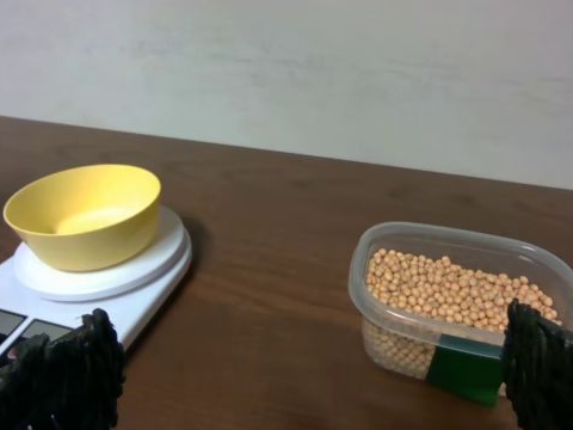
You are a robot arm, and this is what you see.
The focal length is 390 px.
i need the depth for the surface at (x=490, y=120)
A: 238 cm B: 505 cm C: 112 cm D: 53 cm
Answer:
D: 53 cm
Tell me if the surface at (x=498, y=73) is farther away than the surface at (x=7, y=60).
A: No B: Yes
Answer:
A: No
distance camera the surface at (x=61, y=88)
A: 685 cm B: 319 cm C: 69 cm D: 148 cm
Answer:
C: 69 cm
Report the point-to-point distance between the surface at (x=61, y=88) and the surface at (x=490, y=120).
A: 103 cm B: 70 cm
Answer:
B: 70 cm
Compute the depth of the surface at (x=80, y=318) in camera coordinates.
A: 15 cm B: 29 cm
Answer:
B: 29 cm
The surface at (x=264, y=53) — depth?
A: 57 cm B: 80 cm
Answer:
A: 57 cm
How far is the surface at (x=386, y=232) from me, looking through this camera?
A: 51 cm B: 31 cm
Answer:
B: 31 cm
